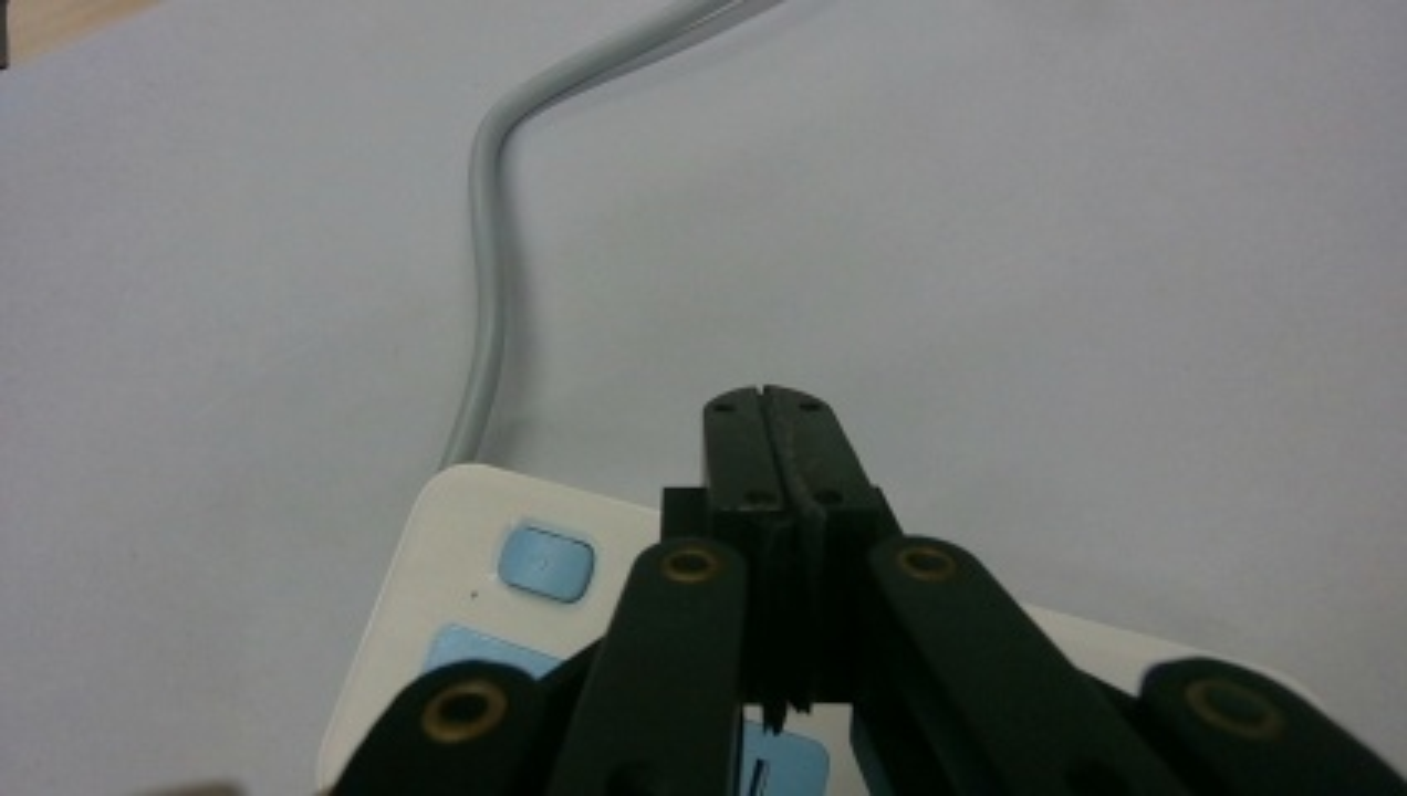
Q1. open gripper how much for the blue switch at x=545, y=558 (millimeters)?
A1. 11

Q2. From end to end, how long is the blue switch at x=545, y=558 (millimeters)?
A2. 18

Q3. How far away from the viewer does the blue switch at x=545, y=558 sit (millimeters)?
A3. 137

